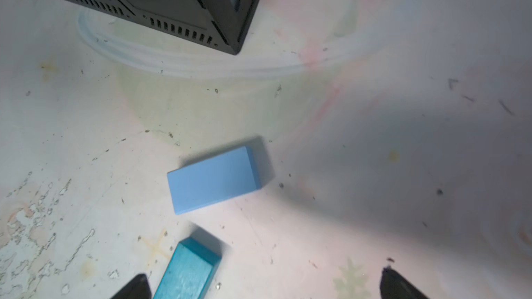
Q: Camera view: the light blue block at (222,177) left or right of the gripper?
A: Left.
